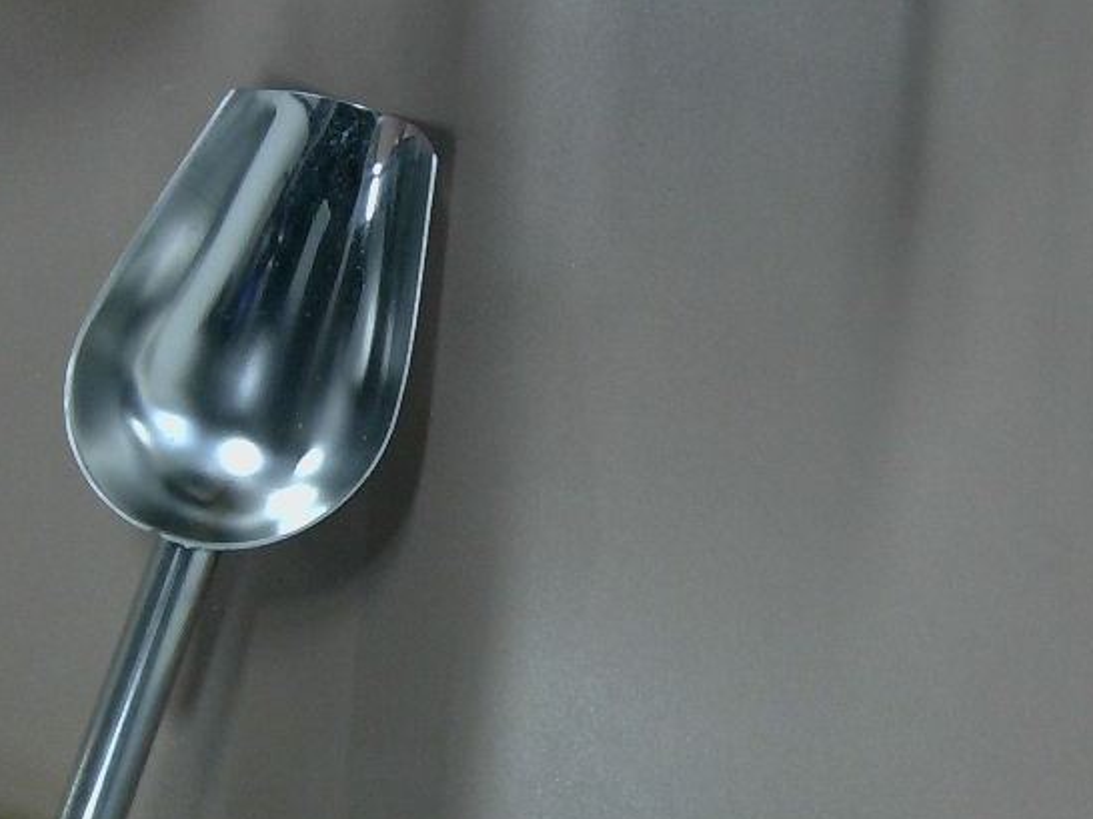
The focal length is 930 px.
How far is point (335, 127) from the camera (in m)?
0.270
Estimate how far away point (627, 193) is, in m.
0.286
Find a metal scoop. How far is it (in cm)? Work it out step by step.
Pixel: (237, 375)
Edges: (65, 397), (300, 530)
Size in pixels = sqrt((300 - 65)^2 + (530 - 397)^2) = 270 px
Actual size: about 7.3 cm
Distance from the camera = focal length * actual size / size in pixels = 930 * 7.3 / 270 = 25.1 cm
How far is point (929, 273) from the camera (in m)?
0.285
